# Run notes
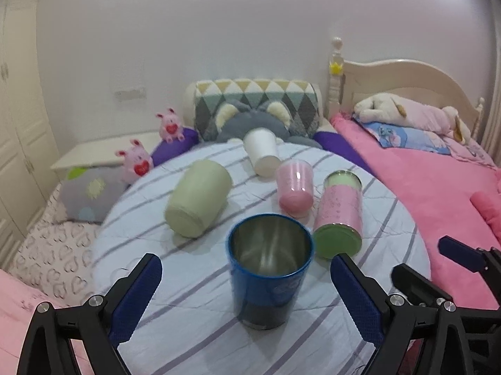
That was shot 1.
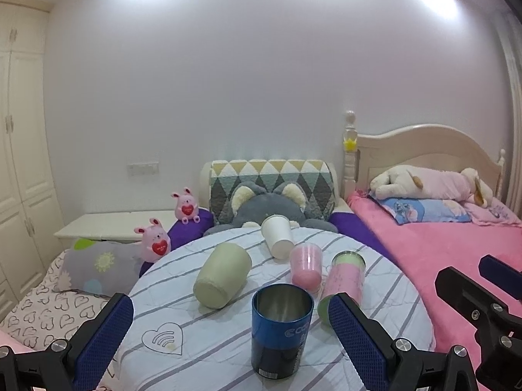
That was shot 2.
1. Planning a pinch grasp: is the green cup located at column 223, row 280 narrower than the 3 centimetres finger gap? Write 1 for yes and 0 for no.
0
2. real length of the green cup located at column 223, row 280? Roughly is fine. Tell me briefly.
About 12 centimetres, I think.
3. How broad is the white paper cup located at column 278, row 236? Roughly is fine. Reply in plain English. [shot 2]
The white paper cup located at column 278, row 236: about 6 centimetres.
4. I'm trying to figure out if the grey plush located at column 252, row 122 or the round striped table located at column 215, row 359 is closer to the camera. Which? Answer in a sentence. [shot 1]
The round striped table is closer to the camera.
